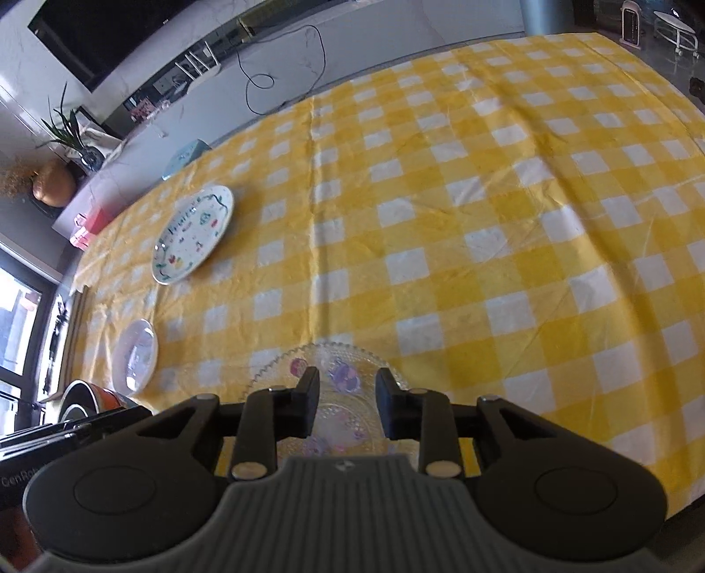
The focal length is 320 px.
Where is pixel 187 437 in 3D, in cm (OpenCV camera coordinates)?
(-3.6, 3.2, 6.5)

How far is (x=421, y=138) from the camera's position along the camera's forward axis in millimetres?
302

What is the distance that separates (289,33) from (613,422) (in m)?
1.55

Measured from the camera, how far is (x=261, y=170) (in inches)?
15.21

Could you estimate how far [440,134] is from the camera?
0.29 metres

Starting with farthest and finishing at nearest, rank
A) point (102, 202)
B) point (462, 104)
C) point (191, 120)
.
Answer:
point (102, 202) > point (191, 120) > point (462, 104)

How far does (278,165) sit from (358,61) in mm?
1184

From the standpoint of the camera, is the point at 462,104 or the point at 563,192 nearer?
the point at 563,192

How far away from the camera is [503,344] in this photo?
19.3 centimetres

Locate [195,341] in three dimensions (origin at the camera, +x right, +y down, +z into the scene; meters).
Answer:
(-0.150, 0.044, 0.302)

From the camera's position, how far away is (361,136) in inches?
13.39

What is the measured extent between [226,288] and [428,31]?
142.3 cm

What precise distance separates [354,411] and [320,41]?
144.1 cm

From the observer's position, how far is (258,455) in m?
0.06

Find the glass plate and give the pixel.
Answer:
[328,396]

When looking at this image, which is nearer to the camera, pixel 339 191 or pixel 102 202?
pixel 339 191

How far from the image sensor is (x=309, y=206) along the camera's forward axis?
31.8cm

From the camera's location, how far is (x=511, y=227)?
223 mm
